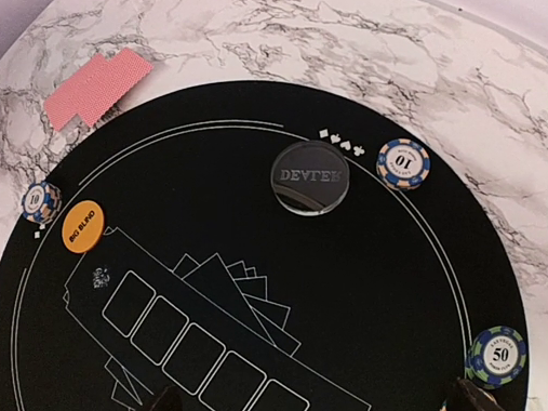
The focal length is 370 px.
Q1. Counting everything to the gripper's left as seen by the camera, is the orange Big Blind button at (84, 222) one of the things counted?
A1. yes

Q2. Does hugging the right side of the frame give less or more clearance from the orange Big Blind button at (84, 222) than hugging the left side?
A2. more

